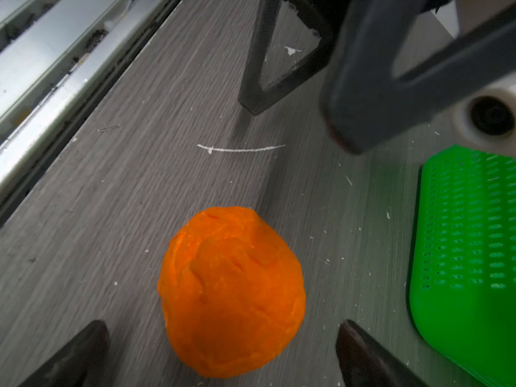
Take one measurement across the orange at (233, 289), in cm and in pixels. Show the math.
Physical size ≈ 6.0 cm
Opposite edges: (162, 305), (302, 274)
Size in pixels = √((302 - 162)² + (305 - 274)²) = 143 px
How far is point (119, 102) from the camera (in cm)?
15.5
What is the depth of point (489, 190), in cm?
19.7
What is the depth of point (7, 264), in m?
0.115
